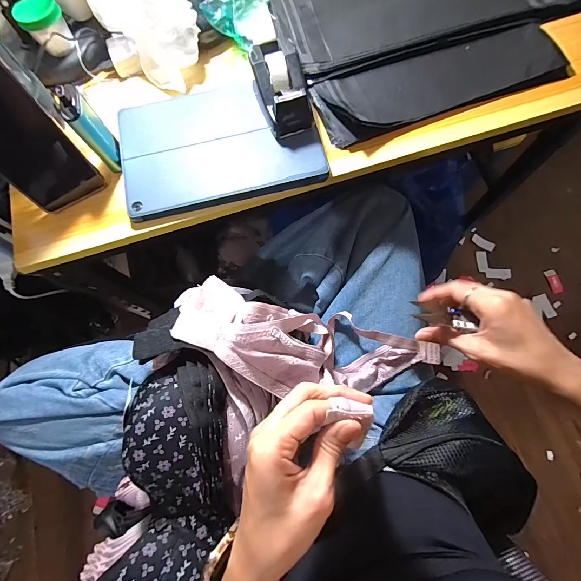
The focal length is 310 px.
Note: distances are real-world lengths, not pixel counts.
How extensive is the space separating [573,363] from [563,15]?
1.508 feet

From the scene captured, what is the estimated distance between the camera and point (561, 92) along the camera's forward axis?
1.292 feet

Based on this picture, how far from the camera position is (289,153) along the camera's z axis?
0.373 m

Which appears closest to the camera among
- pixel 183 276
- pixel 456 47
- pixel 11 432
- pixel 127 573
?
pixel 127 573

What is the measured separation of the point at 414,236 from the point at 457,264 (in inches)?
27.36

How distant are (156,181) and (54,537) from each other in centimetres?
114.2

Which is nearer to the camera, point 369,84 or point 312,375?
point 312,375

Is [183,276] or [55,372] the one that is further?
[183,276]

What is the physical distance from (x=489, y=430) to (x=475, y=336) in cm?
16.0

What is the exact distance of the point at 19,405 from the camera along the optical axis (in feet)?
1.160

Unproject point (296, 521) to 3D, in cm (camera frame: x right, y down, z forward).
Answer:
(0.4, 13.6, 18.5)

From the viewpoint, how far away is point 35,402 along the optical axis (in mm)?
356

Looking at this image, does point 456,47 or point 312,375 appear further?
point 456,47

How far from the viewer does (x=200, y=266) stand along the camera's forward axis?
1.016m

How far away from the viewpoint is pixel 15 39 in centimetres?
41.5

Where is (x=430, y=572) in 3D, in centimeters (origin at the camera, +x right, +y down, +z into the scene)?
(12.0, 24.0, 26.6)

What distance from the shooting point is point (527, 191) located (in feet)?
3.362

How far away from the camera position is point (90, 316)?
572 millimetres

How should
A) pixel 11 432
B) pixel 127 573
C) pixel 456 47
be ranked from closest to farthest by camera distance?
pixel 127 573 < pixel 11 432 < pixel 456 47

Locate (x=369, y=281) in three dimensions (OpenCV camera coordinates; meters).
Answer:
(0.115, -0.014, 0.451)

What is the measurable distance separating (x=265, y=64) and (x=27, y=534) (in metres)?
1.278

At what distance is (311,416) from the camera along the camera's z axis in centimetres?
20.6

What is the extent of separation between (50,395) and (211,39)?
49.9 centimetres
